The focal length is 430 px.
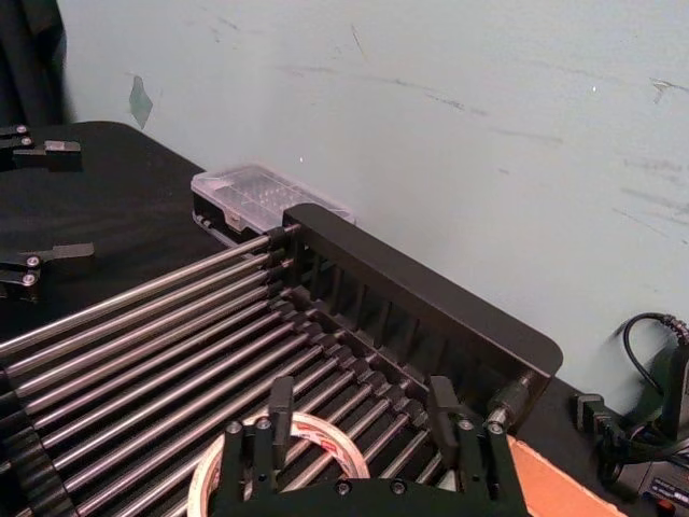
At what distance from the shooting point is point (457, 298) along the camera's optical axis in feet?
0.868

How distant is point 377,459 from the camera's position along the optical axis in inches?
10.17

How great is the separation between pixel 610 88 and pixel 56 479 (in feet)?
1.232

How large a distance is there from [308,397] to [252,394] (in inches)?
1.46

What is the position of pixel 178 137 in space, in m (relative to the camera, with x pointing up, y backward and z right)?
(0.183, -0.605, -0.242)

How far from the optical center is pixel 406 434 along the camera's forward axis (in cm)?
27.5

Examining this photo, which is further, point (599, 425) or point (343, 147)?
point (343, 147)

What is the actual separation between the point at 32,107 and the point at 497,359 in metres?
0.908

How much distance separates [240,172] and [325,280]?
7.48 inches

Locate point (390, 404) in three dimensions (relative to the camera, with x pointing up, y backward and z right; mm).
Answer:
(-94, -285, 29)

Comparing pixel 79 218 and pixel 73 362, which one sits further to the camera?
pixel 79 218

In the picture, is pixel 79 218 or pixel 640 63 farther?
pixel 79 218

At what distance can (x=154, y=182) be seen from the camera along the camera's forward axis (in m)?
0.532

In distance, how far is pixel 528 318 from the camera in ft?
1.115

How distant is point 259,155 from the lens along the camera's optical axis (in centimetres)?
49.6

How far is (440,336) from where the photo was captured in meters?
0.265

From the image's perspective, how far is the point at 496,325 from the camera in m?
0.249
